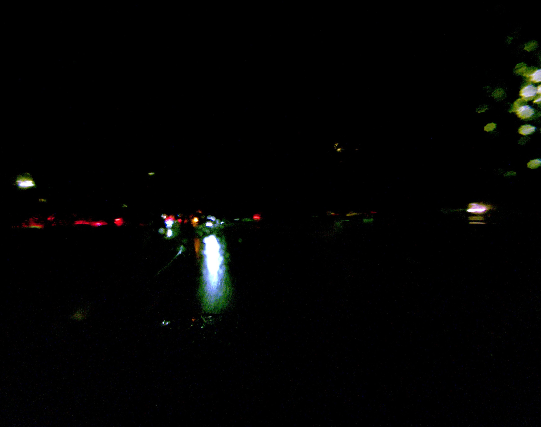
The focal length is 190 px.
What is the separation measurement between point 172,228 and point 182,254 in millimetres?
21167

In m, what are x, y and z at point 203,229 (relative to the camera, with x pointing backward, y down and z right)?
(-15.78, 1.15, -5.63)

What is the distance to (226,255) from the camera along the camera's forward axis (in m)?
7.62

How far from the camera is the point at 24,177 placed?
636 centimetres

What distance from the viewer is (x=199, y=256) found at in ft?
25.3

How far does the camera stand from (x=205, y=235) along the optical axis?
1522 centimetres

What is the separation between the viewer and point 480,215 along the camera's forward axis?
2456 centimetres

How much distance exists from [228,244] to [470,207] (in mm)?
35971

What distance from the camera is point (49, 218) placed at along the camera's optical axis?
21.8 ft

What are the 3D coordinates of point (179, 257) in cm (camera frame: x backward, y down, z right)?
(-756, 166, -367)

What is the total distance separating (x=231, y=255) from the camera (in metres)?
7.66

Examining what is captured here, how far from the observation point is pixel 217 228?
1607 cm

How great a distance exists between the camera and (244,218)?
3336 centimetres

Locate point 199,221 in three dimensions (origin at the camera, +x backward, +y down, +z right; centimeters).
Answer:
(-1625, 48, -613)

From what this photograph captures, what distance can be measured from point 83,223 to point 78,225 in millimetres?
640

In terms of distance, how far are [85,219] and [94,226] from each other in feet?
3.86

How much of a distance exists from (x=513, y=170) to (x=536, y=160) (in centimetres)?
286
